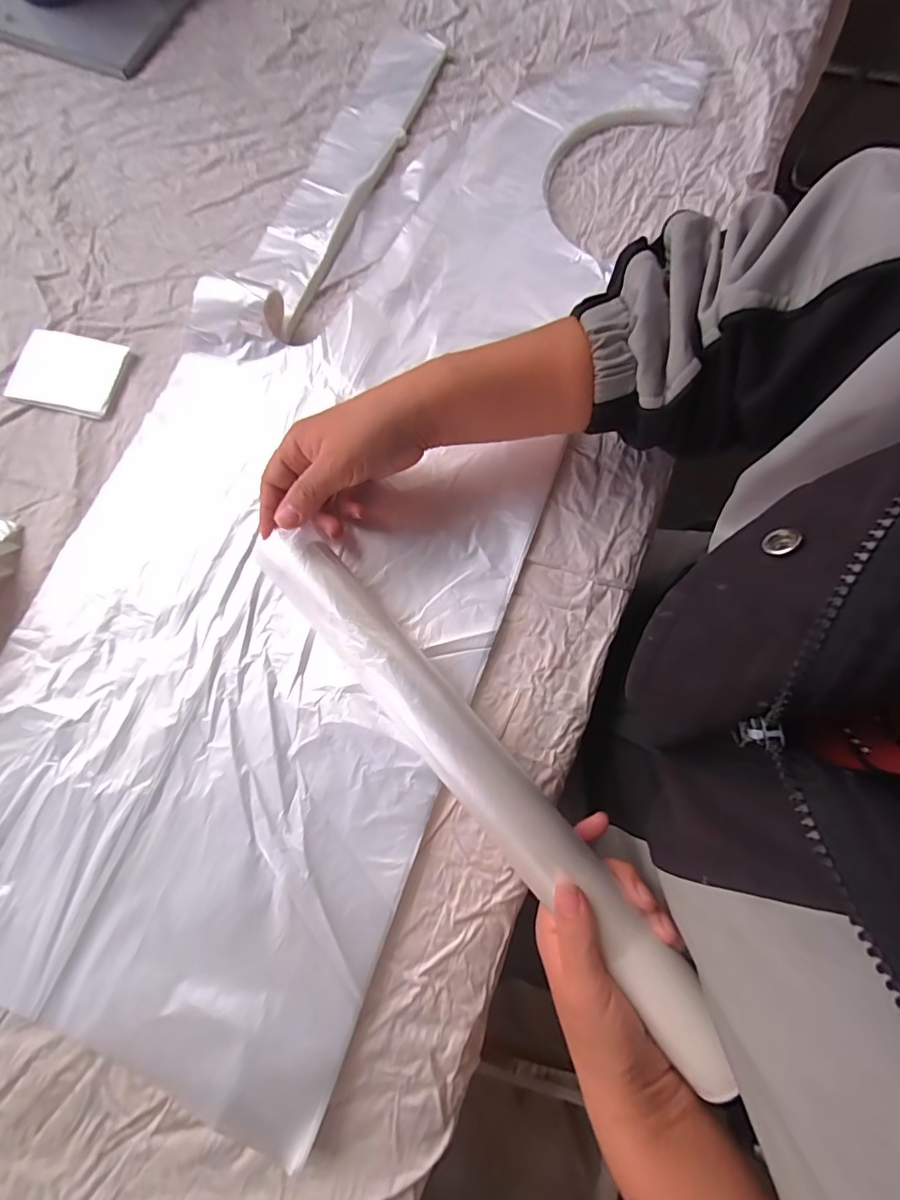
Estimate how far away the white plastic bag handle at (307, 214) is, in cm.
41.7
